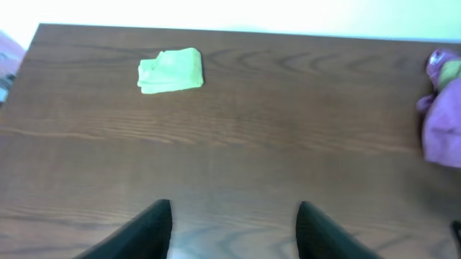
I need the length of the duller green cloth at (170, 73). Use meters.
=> 0.161 m
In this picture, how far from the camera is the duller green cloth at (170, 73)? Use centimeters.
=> 59.8 cm
